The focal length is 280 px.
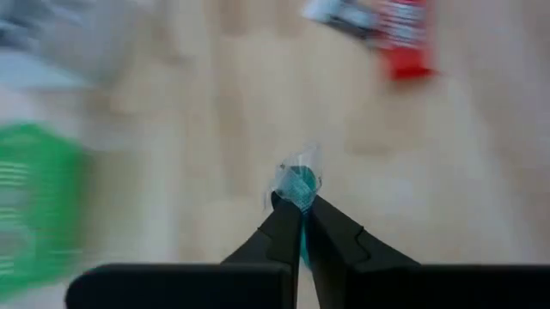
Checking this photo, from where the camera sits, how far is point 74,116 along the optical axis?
0.985 feet

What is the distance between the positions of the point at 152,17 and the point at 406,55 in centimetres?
26.1

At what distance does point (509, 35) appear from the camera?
7.69 inches

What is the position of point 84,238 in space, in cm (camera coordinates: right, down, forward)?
(-18.3, 7.7, 26.2)

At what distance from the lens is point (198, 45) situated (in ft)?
0.895

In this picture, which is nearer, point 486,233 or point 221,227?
point 486,233

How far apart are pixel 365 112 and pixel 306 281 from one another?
0.133 m

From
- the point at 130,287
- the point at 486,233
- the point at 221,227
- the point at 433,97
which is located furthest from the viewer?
the point at 221,227

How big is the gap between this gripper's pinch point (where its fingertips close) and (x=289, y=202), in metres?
0.015

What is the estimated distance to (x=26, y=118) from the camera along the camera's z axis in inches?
12.66

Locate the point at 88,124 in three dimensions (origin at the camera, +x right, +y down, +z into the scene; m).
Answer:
(-0.200, -0.034, 0.292)

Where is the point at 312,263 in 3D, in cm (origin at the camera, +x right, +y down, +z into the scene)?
(1.1, 3.5, 9.1)

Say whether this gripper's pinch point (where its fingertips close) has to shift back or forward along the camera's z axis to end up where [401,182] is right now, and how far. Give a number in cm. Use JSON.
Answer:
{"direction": "forward", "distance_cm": 8.5}

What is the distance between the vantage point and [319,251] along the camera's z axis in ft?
0.269

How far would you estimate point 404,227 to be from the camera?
0.188 m

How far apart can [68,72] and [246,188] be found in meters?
0.222

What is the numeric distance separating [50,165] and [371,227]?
0.288 metres

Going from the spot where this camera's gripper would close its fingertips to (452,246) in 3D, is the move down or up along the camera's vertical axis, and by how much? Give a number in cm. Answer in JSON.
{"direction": "down", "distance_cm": 3.9}

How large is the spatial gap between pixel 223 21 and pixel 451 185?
24.3 centimetres

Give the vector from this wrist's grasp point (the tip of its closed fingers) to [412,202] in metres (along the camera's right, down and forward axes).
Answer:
(0.082, 0.012, 0.081)

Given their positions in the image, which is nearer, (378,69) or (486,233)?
(486,233)

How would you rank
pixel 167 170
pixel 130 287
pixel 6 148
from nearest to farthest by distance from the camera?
1. pixel 130 287
2. pixel 167 170
3. pixel 6 148

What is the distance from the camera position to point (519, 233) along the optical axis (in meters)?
0.170

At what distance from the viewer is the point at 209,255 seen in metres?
0.223

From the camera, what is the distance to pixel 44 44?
0.245m

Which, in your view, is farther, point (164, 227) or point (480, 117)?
point (164, 227)

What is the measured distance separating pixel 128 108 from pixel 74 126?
0.234 feet
